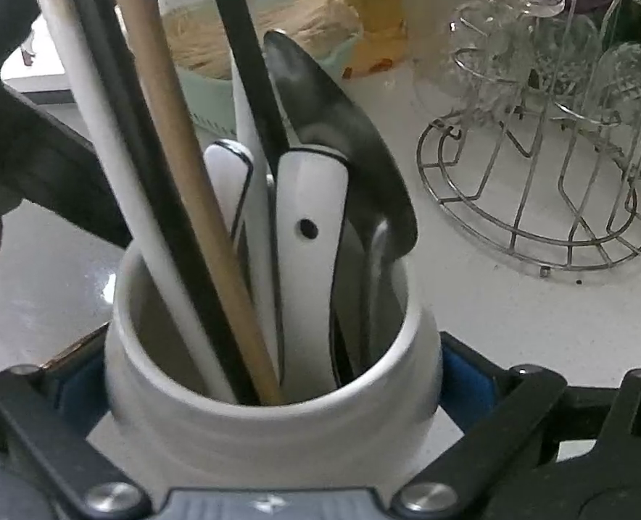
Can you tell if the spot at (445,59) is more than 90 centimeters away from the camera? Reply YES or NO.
NO
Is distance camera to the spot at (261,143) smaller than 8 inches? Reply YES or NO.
YES
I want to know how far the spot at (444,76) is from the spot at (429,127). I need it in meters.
0.086 meters
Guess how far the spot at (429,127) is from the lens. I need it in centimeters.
36.5 centimeters
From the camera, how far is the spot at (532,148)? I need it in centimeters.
35.1 centimeters
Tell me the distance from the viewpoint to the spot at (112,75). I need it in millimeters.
82 millimeters
